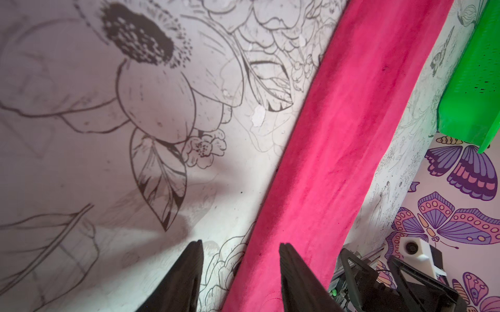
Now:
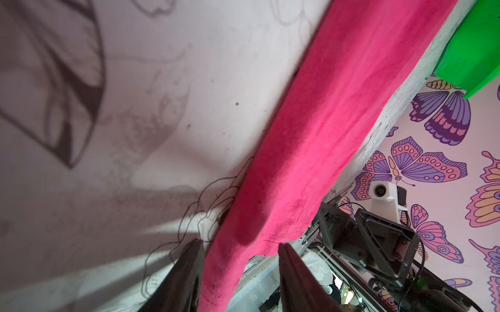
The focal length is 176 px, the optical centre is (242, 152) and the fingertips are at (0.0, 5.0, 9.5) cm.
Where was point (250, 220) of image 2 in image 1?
[255, 269]
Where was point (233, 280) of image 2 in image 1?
out of view
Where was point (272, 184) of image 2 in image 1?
[267, 241]
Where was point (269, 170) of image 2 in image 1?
[264, 231]
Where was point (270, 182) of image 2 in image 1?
[266, 239]
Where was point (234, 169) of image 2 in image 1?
[243, 230]
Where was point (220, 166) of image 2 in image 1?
[233, 228]
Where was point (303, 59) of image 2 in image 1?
[280, 163]
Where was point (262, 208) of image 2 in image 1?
[262, 259]
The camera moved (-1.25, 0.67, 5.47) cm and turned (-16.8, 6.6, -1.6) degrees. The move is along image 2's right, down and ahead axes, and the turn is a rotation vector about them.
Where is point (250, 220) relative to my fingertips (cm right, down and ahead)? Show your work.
Same point in image 1: (255, 269)
Lens distortion: small
With the camera's turn undone = (255, 269) rotated by (16.8, -6.6, 1.6) degrees = (232, 205)
Disparity in x = 232 − 250 = -18 px
Pixels from centre = 232 − 242 = -10 px
Depth = (focal length × move right − pixels from centre × move ahead) / disparity = (176 × (-1.25) − (-10) × 5.47) / (-18) = (-220 − (-54.7)) / (-18) = -165.3 / (-18) = 9.2 cm
Right of the camera ≈ 0.4 cm
Down from the camera ≈ 3.3 cm
Offset = (right, down, depth) − fingertips = (0.4, 3.3, 9.2) − (0.0, 5.0, 9.5) = (0.4, -1.7, -0.3) cm
Between the fingers? maybe
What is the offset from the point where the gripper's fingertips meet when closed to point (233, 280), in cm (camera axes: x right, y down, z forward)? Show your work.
Same point in image 1: out of view, so can't triangulate
Estimated depth ≈ 11.7 cm
Right of the camera ≈ -0.6 cm
Down from the camera ≈ 8.0 cm
Offset = (right, down, depth) − fingertips = (-0.6, 8.0, 11.7) − (0.0, 5.0, 9.5) = (-0.6, 3.0, 2.2) cm
Between the fingers? no
